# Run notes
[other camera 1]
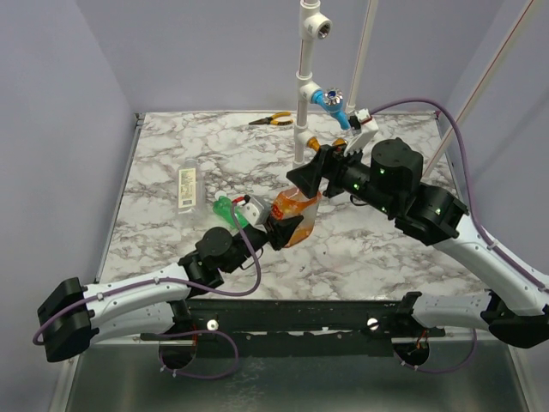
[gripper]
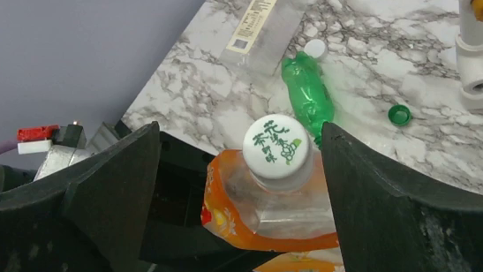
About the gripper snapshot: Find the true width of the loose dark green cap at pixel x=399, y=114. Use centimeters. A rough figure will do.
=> 3
